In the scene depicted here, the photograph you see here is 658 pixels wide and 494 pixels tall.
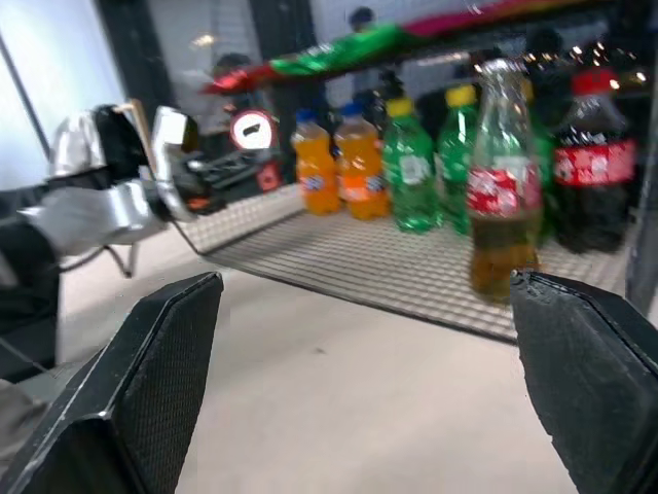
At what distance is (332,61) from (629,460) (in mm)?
378

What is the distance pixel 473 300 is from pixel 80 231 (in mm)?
378

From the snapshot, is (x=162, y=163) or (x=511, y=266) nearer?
(x=511, y=266)

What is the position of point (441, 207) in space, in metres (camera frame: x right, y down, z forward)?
(0.140, -0.045, 0.482)

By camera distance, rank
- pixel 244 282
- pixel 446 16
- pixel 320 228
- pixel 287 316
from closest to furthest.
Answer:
pixel 446 16
pixel 287 316
pixel 244 282
pixel 320 228

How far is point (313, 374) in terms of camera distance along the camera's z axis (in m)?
0.290

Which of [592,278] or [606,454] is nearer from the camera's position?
[606,454]

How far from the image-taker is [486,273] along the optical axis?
0.324 m

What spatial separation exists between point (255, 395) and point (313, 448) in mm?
65

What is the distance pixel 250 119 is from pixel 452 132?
0.230 m

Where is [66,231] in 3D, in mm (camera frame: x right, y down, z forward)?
(-250, -14, 394)

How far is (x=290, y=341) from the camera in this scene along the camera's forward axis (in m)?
0.334

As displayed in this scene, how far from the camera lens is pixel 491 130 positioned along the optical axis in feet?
0.993

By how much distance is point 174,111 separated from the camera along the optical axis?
45.7 centimetres

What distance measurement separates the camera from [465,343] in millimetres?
291

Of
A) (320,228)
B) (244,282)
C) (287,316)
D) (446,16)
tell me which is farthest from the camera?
(320,228)

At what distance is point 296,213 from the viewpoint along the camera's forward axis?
674mm

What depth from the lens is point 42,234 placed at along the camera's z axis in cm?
37.7

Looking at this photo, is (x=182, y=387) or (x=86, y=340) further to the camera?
(x=86, y=340)

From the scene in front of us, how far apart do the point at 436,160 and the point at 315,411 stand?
31.1 centimetres

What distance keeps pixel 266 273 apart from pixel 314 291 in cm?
8.5

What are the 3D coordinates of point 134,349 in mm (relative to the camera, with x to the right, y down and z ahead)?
(-31, 17, 67)

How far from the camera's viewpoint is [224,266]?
1.696 feet
